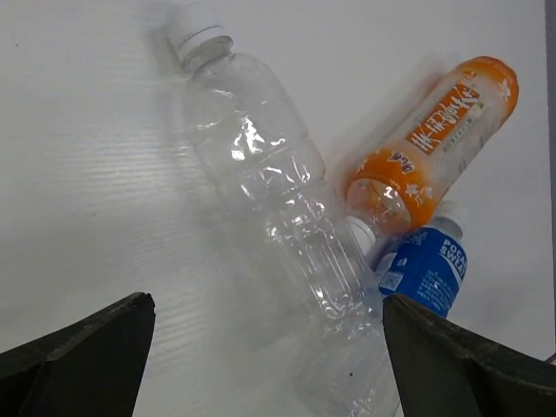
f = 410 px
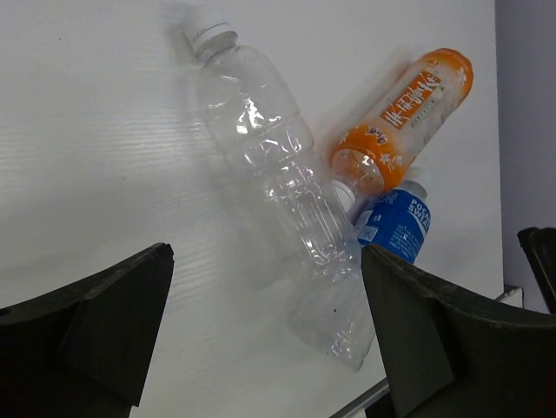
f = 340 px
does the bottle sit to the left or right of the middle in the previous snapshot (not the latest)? right
